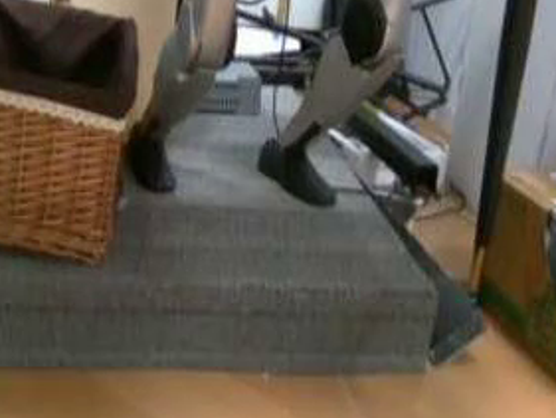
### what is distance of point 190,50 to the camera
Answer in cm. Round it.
Somewhere near 105 cm.

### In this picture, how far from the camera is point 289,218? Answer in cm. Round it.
Estimated at 120 cm.

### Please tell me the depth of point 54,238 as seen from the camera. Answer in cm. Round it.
Estimated at 95 cm.

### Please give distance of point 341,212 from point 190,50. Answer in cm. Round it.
About 39 cm.

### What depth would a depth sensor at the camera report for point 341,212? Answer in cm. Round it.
Close to 125 cm.

